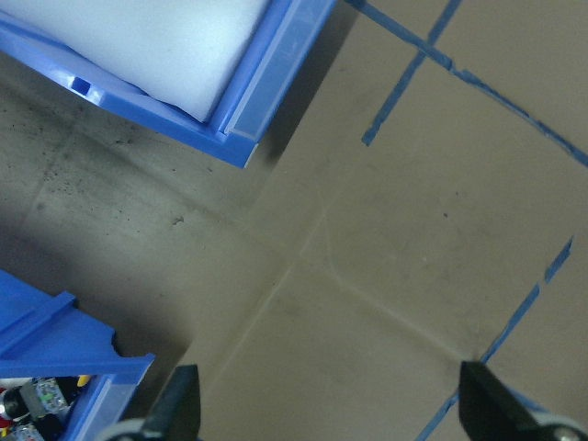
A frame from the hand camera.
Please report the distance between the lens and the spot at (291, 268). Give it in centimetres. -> 44.1 centimetres
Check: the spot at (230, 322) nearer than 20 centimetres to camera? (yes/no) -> no
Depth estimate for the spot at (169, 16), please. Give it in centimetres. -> 37.7 centimetres
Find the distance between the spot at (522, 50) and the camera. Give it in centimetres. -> 40.0 centimetres
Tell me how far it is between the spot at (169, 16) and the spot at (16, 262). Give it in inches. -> 11.5 inches
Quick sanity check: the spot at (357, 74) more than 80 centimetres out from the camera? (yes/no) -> no
